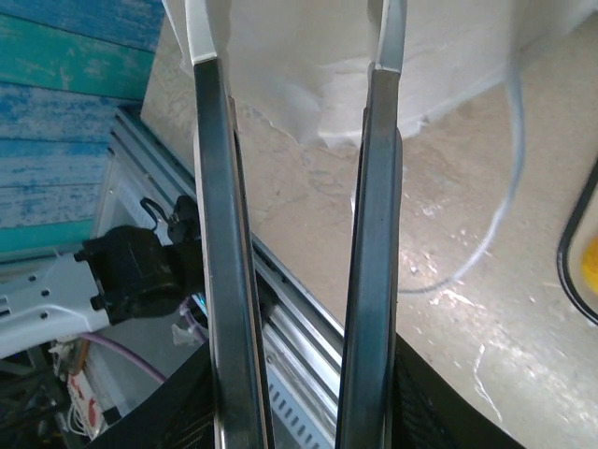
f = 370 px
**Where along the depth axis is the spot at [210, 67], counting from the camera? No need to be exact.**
9 centimetres

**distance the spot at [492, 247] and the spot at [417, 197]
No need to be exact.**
6 centimetres

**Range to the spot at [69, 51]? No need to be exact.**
48 centimetres

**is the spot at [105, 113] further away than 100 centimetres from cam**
no

